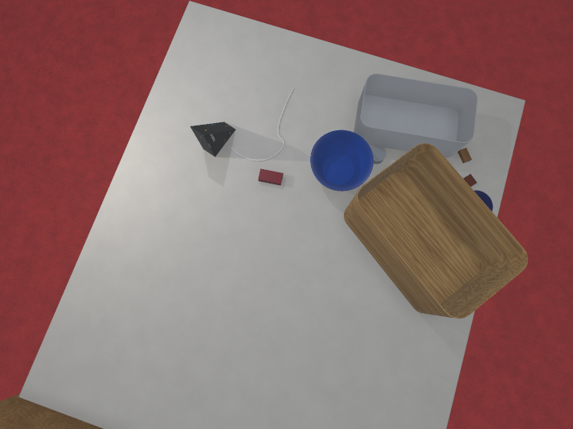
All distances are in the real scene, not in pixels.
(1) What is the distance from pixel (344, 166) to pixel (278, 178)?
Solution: ~19.3 cm
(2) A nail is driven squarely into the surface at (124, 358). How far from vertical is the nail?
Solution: ~0 deg
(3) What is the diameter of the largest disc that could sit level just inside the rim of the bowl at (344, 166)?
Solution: ~16.4 cm
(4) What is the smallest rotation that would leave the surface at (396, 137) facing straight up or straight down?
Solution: ~90 deg
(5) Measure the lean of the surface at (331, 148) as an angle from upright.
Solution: ~35 deg
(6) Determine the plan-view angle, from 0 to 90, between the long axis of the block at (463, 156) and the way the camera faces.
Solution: ~19 deg
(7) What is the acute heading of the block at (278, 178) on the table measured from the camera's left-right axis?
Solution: ~12 deg
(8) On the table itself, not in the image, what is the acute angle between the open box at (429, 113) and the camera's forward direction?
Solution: ~79 deg
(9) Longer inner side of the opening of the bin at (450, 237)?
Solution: ~35.6 cm
